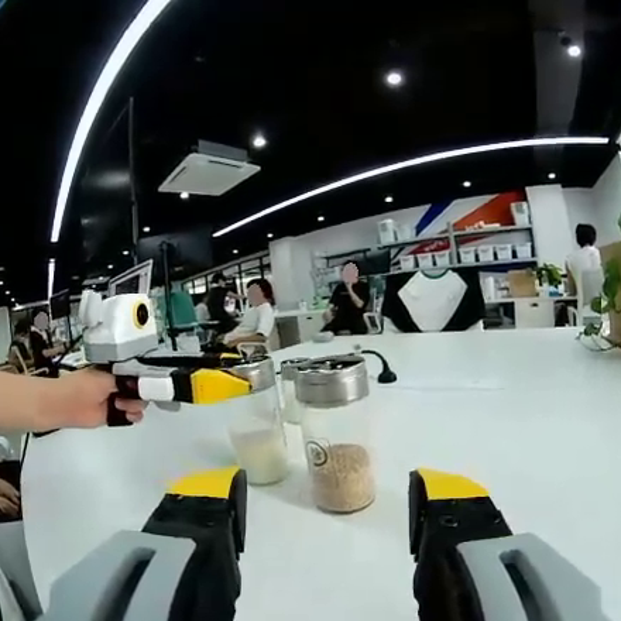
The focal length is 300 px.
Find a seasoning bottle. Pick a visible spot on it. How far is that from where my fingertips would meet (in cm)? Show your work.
Where the fingertips would meet: at (352, 459), depth ≈ 12.8 cm
Seasoning bottle: at (332, 384), depth ≈ 19.2 cm
Ahead = object depth − fingertip depth = 19.2 − 12.8 = 6.4 cm
Right of the fingertips ≈ -0.8 cm
Down from the fingertips ≈ -2.5 cm
Straight-line distance = √(ahead² + right² + down²) = √(6.4² + (-0.8)² + (-2.5)²) = 6.9 cm
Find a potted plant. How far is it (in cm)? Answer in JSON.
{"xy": [548, 274], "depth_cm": 237.8}
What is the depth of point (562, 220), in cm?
346.8
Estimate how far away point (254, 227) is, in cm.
545.5
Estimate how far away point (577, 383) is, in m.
0.348
